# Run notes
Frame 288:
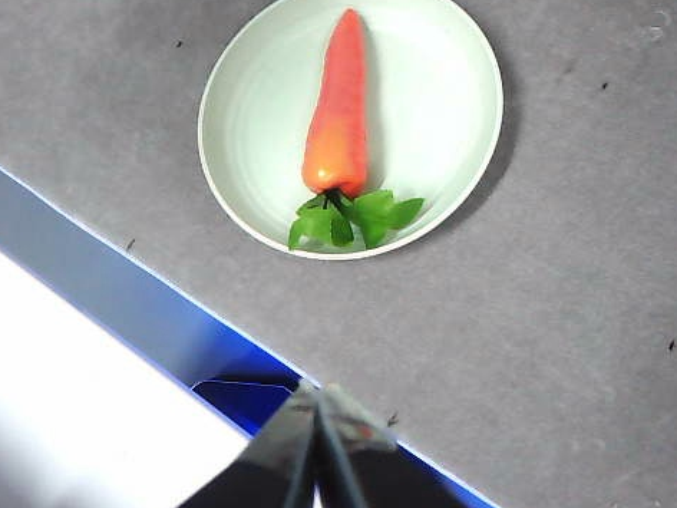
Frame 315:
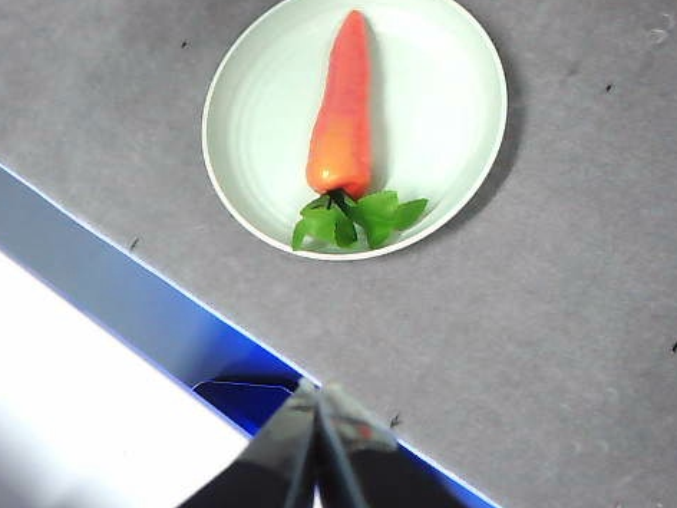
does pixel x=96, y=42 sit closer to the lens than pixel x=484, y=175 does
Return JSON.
{"answer": false}

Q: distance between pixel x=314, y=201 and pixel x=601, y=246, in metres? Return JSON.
{"answer_m": 0.172}

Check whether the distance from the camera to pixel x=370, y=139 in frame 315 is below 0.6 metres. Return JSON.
{"answer": true}

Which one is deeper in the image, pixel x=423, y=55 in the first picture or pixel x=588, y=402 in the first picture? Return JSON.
{"answer": "pixel x=423, y=55 in the first picture"}

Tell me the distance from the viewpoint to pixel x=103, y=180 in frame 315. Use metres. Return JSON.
{"answer_m": 0.471}

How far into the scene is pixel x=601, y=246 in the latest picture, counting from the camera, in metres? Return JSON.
{"answer_m": 0.387}

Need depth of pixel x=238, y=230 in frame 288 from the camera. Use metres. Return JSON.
{"answer_m": 0.438}

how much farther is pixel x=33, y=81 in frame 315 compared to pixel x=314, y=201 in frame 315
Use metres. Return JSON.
{"answer_m": 0.106}

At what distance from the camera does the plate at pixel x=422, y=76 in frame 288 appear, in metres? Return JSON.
{"answer_m": 0.439}

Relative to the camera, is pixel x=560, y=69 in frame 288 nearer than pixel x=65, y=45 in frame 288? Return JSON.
{"answer": true}

